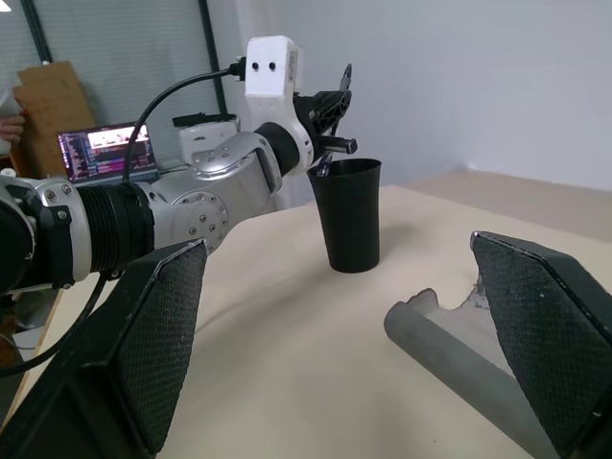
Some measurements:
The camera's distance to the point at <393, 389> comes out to 260 millimetres.
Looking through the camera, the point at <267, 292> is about 412 millimetres away.
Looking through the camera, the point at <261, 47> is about 301 millimetres away.
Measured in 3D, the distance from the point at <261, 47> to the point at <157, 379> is 291 millimetres.
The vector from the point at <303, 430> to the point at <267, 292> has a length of 189 millimetres.
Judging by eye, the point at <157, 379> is 68 millimetres from the camera.
